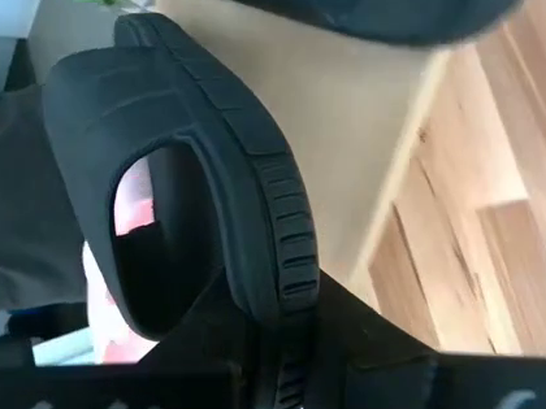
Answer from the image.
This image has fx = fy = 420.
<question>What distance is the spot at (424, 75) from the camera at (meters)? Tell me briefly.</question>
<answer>Somewhere near 0.158 metres.</answer>
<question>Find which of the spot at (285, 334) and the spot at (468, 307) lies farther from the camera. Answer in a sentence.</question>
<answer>The spot at (468, 307) is more distant.</answer>
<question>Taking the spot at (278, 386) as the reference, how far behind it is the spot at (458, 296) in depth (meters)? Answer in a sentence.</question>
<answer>The spot at (458, 296) is 0.240 metres farther back.</answer>
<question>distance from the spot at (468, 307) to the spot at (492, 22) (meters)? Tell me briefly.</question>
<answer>Around 0.247 metres.</answer>
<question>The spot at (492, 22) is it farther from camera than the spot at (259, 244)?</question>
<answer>Yes.</answer>
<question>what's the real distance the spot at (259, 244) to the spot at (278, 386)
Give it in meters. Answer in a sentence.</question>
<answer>They're about 0.029 metres apart.</answer>
